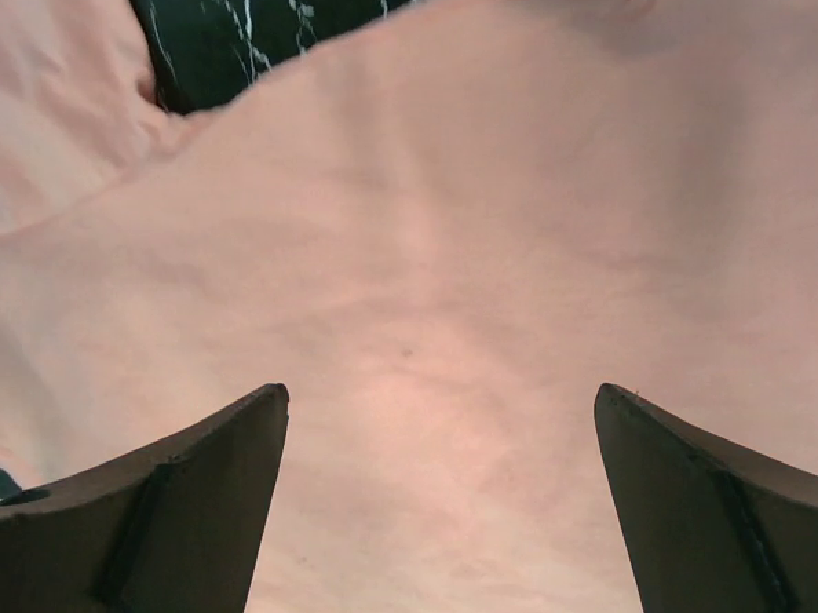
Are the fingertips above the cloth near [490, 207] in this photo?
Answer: no
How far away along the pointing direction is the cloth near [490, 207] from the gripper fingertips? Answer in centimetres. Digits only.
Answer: 11.5
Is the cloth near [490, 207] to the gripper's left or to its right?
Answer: right
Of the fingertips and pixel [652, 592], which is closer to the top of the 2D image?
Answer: the fingertips
